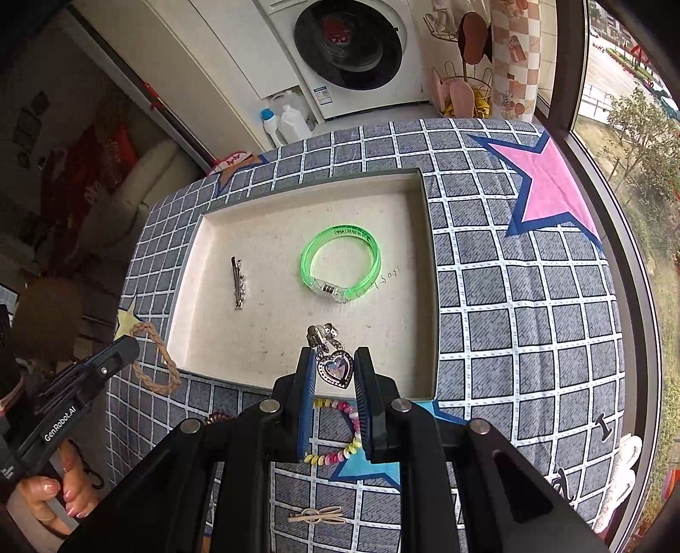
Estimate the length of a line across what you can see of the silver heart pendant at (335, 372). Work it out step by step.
Real span ≈ 1.7 cm
Edge pixels: (335, 351), (335, 386)
Apparent span = 386 − 351 = 35 px
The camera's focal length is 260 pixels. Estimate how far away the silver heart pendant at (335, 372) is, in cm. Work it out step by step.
Distance from the camera = focal length × real span ÷ apparent span = 260 × 1.7 ÷ 35 = 12.6 cm
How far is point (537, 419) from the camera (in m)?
0.144
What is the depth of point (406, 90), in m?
0.974
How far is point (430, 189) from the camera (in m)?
0.250
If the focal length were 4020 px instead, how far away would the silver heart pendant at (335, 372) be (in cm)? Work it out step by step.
Distance from the camera = focal length × real span ÷ apparent span = 4020 × 1.7 ÷ 35 = 195.3 cm
